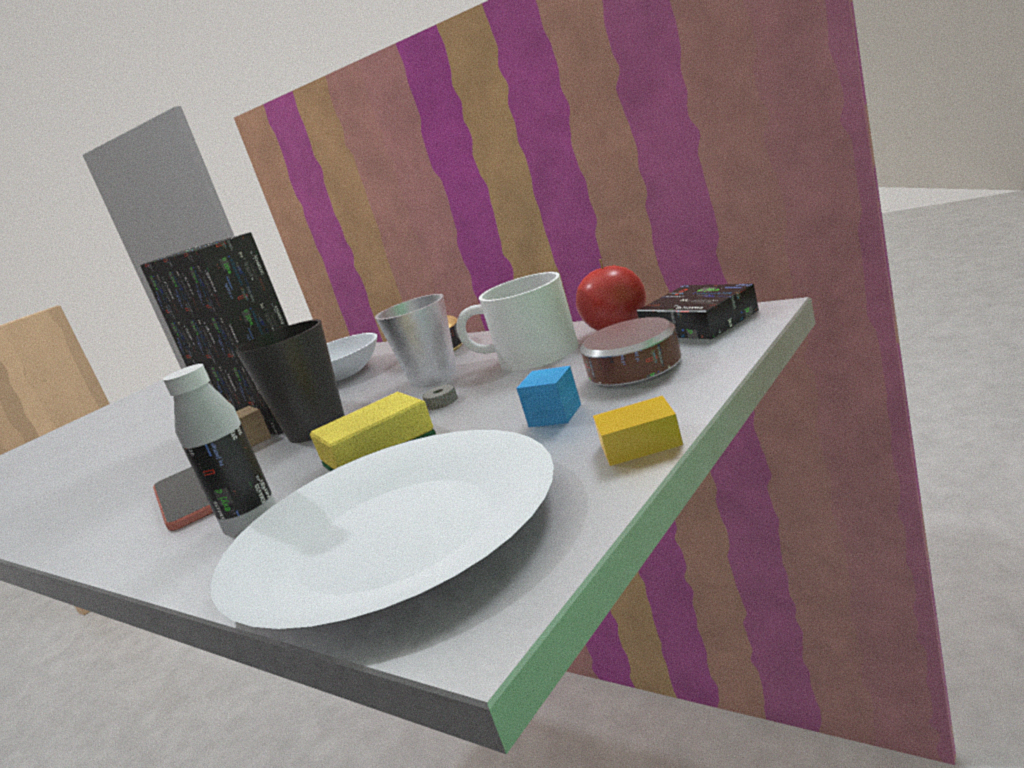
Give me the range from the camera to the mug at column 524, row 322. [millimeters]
About 748 mm.

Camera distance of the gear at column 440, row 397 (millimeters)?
Around 729 mm.

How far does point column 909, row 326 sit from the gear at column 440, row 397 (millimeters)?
About 2646 mm.

